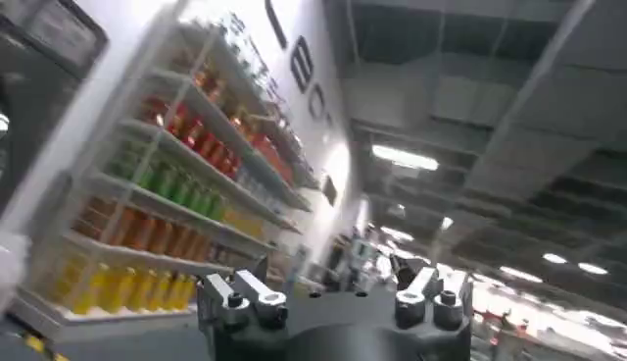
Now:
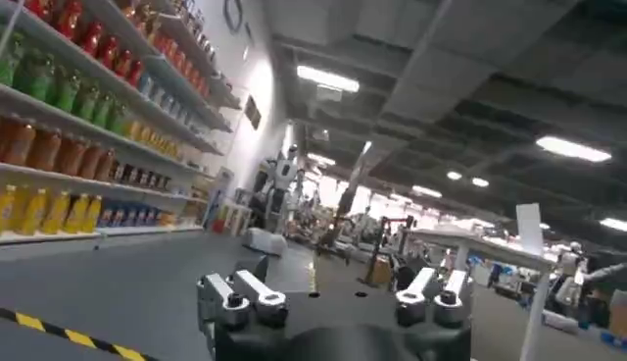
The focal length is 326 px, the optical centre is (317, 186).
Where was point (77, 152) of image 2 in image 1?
[180, 236]
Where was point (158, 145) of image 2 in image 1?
[245, 227]
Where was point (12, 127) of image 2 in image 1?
[141, 218]
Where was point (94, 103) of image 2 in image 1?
[200, 195]
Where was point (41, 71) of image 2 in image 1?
[167, 174]
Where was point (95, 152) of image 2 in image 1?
[195, 236]
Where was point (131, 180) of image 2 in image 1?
[222, 260]
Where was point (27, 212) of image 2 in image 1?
[138, 291]
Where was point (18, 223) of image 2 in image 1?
[129, 301]
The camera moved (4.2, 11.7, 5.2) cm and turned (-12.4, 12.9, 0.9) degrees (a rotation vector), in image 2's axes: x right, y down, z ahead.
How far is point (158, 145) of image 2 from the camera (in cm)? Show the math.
In image 1: (245, 227)
Lens distortion: small
With the camera's turn undone = (245, 227) rotated by (12.4, -12.9, -0.9) degrees = (163, 158)
Disparity in y = 158 - 145 = 13 px
Pixels from centre = 158 - 186 = -28 px
Depth = (focal length × move down - pixels from centre × move ahead) / disparity = (326 × 11.7 - (-28) × 5.2) / 13 = (3814.2 - (-145.6)) / 13 = 3959.8 / 13 = 304.6 cm
